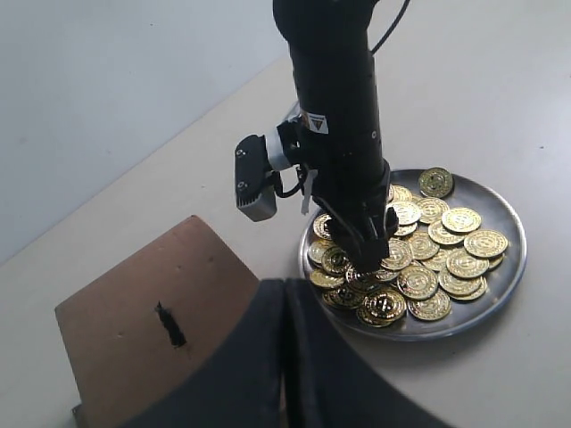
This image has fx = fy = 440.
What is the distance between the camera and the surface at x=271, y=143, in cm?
About 35.3 centimeters
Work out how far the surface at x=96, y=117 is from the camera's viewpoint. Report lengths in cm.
About 62.6 centimeters
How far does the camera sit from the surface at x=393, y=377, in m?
About 0.340 meters
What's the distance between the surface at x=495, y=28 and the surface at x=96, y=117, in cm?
About 60.2 centimeters
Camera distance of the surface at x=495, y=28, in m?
About 0.668 meters
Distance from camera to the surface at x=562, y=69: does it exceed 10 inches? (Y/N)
Y
